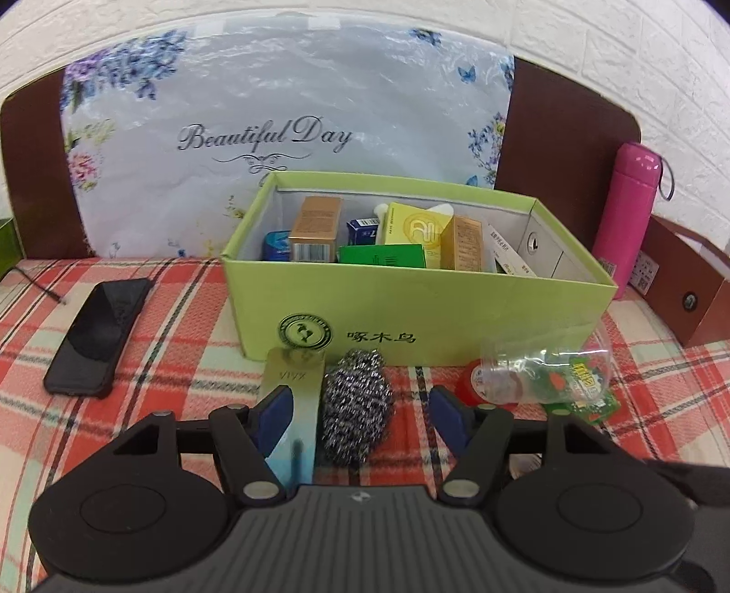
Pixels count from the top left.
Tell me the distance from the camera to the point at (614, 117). 26.7 cm.
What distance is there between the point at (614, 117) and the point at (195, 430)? 47.3 cm.
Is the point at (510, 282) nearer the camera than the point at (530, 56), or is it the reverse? The point at (510, 282).
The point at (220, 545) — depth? 4.4 cm.
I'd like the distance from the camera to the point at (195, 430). 8.9 cm.
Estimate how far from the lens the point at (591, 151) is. 29.7 cm.
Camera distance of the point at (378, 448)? 19.4 cm.
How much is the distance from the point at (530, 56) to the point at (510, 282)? 27.4 cm.
